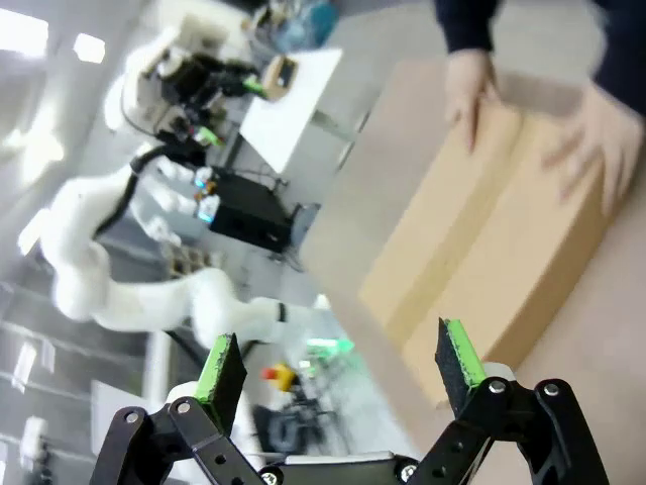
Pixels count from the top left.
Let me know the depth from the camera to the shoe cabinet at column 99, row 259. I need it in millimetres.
No shoe cabinet in this image.
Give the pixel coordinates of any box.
column 495, row 243
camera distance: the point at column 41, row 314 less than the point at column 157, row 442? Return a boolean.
False
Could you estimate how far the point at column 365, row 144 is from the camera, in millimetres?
908
